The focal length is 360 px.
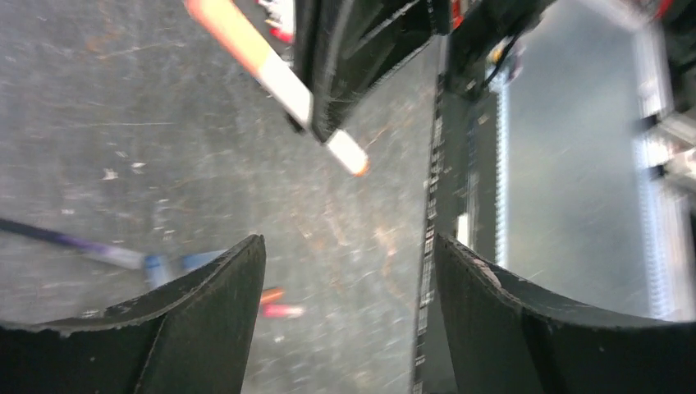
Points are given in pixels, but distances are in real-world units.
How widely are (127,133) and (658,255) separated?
84.5 cm

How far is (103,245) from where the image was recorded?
314 mm

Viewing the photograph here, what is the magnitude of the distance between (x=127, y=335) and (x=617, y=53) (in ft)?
3.173

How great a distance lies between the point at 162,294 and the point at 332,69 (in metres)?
0.109

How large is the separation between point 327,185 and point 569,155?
1.457 feet

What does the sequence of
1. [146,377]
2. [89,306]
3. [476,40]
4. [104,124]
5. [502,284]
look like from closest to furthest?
1. [146,377]
2. [502,284]
3. [89,306]
4. [104,124]
5. [476,40]

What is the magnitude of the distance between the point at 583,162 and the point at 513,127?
16.3cm

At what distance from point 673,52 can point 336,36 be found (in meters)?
1.067

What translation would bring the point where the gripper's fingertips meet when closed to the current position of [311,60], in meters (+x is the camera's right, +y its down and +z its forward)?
(-0.016, -0.077, 0.001)

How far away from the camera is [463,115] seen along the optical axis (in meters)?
0.528

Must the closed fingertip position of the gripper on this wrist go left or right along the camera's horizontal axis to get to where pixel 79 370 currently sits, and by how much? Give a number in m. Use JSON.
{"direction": "left", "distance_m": 0.039}

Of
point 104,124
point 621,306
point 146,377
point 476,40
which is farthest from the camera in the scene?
point 621,306

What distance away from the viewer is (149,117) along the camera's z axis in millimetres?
357

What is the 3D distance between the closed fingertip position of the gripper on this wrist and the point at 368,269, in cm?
27.4

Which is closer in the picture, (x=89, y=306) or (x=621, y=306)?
(x=89, y=306)

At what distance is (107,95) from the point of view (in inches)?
13.64

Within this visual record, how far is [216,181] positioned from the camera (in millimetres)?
369

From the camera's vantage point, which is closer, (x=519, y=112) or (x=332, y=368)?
(x=332, y=368)

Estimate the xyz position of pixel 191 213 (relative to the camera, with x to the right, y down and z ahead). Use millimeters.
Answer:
(-162, 15, 353)

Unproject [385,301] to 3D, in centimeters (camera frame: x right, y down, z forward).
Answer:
(3.7, 12.1, 41.4)

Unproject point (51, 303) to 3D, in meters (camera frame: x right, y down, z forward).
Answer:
(-0.254, 0.088, 0.295)

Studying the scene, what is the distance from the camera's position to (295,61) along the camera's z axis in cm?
15.3

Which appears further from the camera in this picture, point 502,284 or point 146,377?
point 502,284

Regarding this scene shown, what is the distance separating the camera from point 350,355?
0.384m

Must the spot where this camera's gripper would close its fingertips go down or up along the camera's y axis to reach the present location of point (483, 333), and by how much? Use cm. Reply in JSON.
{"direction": "down", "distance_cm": 1.7}

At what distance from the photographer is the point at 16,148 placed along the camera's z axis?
30.9 cm

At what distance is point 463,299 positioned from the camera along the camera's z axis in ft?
0.359
